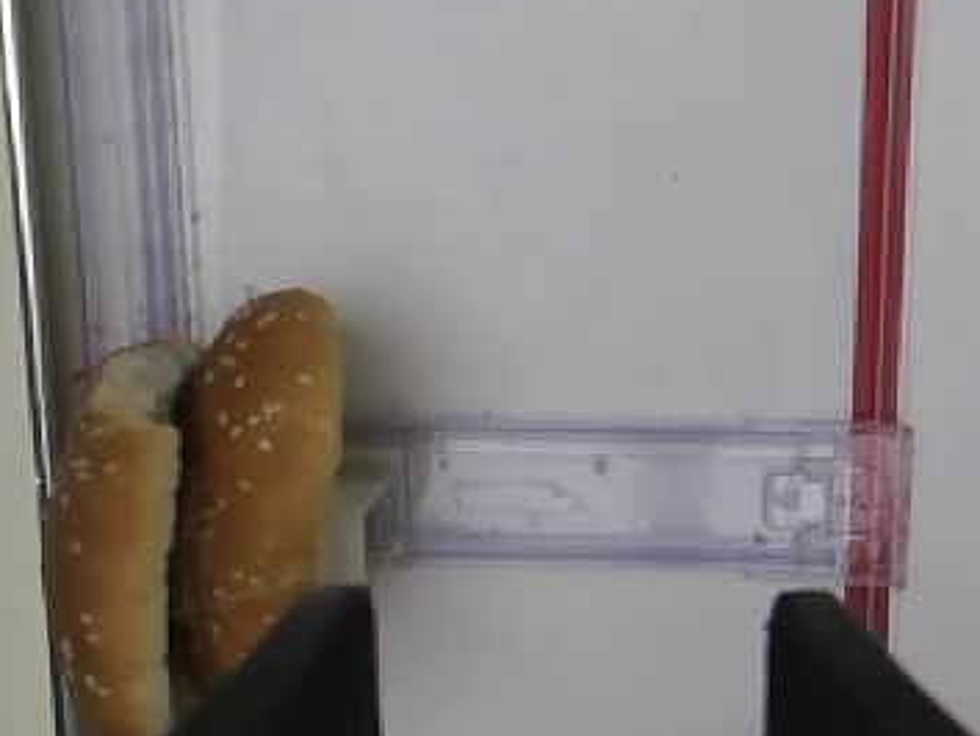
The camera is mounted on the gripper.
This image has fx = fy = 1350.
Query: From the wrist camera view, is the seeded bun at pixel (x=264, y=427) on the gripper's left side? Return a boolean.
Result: True
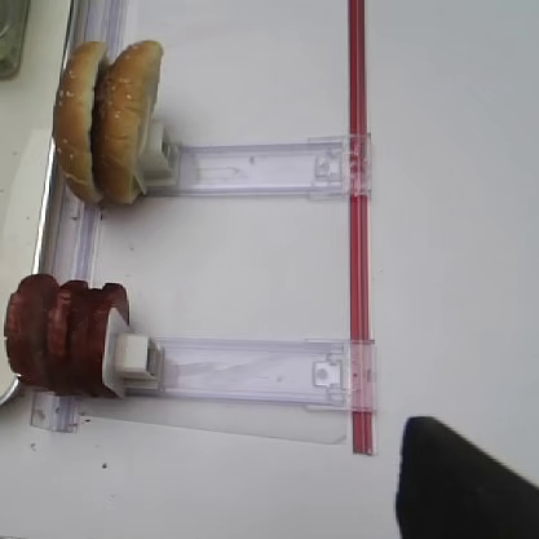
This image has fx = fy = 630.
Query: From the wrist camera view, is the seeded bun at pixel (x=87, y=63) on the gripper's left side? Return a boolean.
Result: True
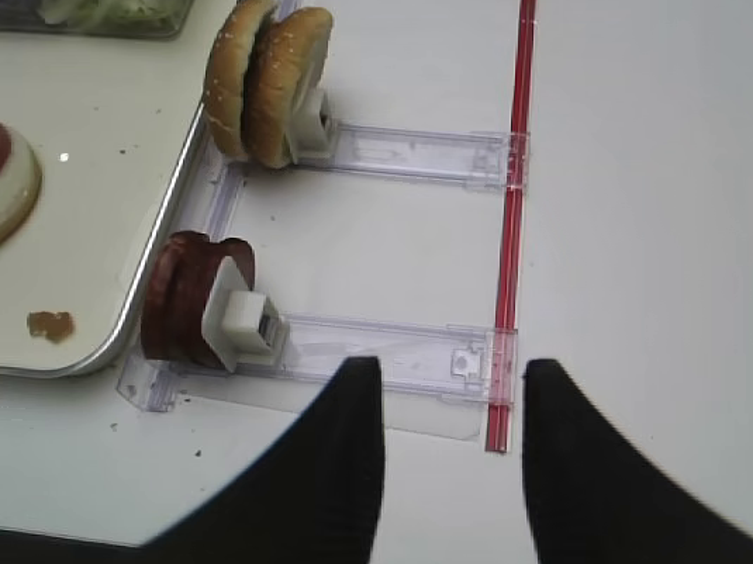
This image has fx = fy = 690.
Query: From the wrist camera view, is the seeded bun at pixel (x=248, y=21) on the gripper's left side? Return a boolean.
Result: True
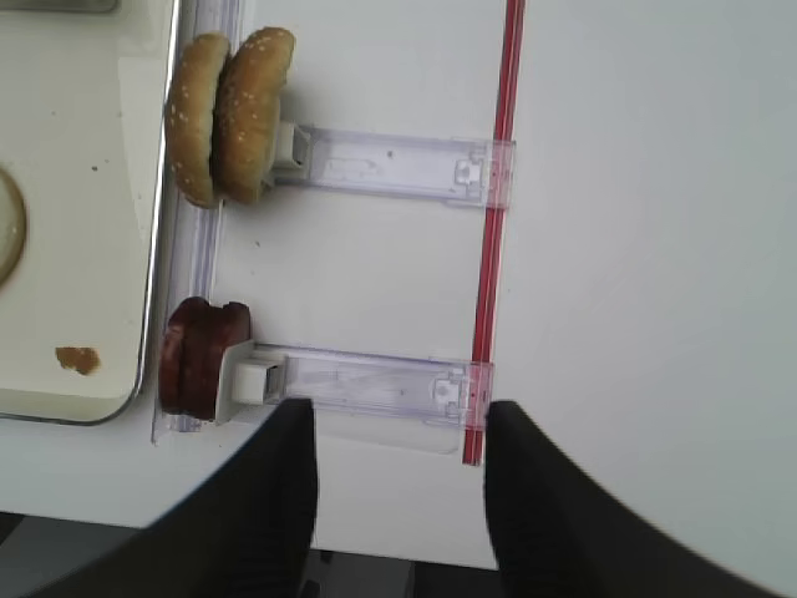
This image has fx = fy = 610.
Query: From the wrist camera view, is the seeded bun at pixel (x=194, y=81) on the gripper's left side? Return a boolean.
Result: True
